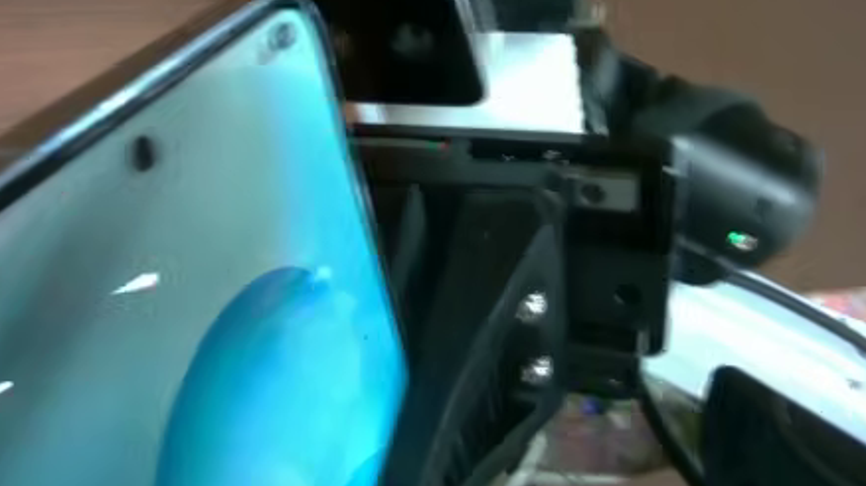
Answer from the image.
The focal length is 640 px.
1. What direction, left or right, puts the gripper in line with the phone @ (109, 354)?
Left
